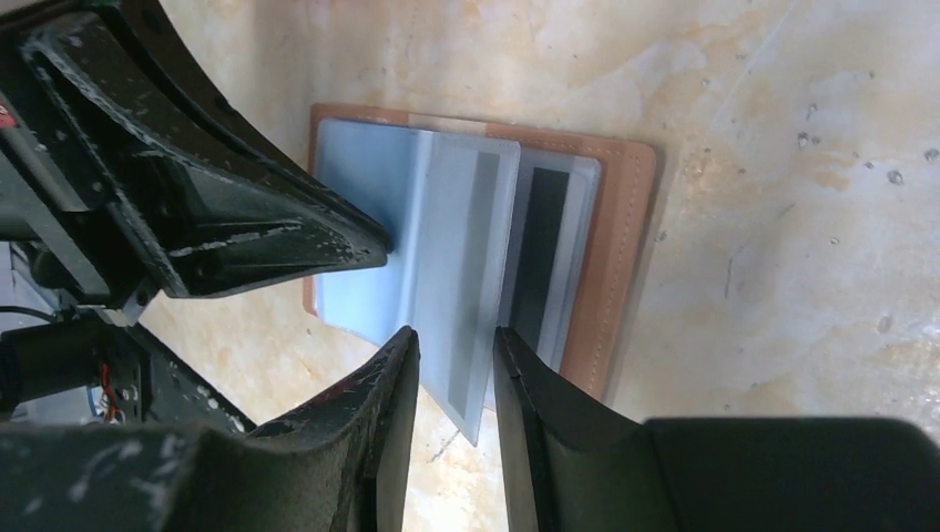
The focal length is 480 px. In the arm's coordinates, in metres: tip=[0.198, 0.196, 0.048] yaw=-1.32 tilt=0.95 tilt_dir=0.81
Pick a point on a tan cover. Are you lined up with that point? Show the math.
Tan cover: at (627, 157)
Spot straight below the gripper: (481, 327)
Offset right in the image ≈ 0.040 m
Offset up in the image ≈ 0.055 m
Image right, in the arm's axes = (cos(yaw), sin(yaw)) = (cos(-1.32), sin(-1.32)) = (0.248, -0.969)
Image up, in the arm's axes = (-sin(yaw), cos(yaw)) = (0.969, 0.248)
Move = offset right × image right + offset up × image up = 0.040 × (0.248, -0.969) + 0.055 × (0.969, 0.248) = (0.063, -0.025) m
Target = tip + move = (0.198, 0.196) + (0.063, -0.025) = (0.261, 0.171) m
Length of the move = √(0.063² + (-0.025)²) = 0.068 m
Lined up (within 0.02 m)? 0.068 ≥ 0.02, so no
